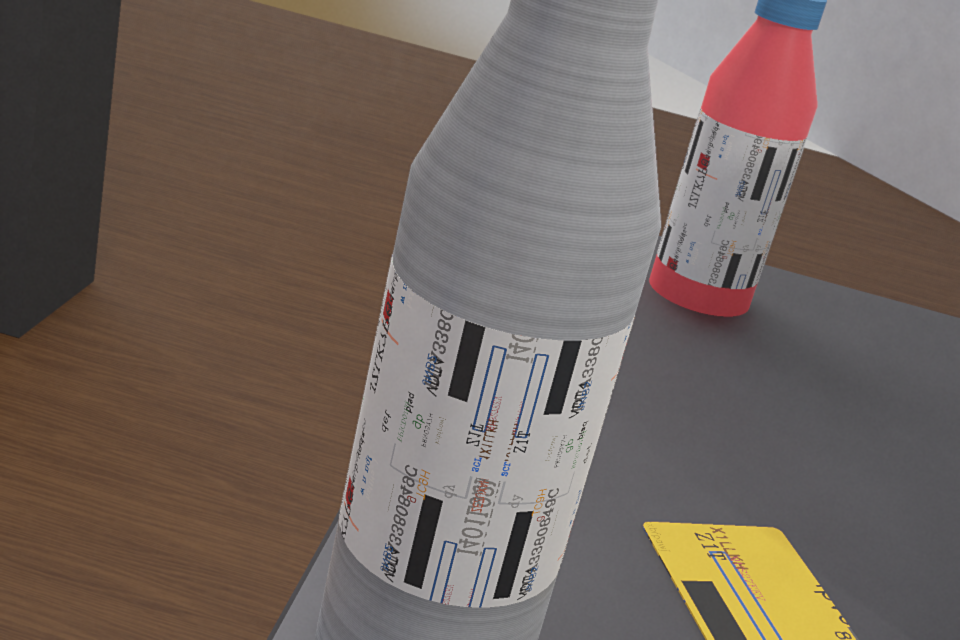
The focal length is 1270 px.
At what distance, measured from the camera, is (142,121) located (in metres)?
3.452

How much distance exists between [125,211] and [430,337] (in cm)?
273.1

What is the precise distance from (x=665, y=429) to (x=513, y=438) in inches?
8.80

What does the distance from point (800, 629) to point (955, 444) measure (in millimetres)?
187

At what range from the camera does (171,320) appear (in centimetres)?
247.0

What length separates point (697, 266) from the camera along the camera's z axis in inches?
24.18

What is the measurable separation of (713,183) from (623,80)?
337mm

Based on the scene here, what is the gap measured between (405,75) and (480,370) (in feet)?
14.031

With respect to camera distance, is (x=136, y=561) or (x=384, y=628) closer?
(x=384, y=628)

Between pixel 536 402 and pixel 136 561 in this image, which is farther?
pixel 136 561

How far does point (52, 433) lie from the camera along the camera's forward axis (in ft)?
6.696

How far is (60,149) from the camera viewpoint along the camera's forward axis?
223.0 cm

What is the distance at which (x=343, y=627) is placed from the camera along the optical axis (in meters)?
0.329

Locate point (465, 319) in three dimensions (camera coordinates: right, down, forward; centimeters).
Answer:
(-0.3, 0.0, 28.1)

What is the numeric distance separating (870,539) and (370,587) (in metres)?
0.223

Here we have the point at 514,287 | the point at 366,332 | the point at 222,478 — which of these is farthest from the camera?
the point at 366,332

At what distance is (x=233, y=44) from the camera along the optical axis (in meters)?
4.342

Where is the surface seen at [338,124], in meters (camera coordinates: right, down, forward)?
(-0.422, -0.584, 3.801)

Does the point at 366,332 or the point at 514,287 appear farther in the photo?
the point at 366,332

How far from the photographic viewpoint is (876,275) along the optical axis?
3.626 metres

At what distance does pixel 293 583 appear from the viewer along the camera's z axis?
72.23 inches

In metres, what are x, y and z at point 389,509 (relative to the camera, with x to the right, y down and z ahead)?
(-0.022, 0.046, 0.308)

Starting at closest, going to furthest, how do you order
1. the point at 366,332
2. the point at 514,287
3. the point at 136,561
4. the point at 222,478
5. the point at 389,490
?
the point at 514,287
the point at 389,490
the point at 136,561
the point at 222,478
the point at 366,332
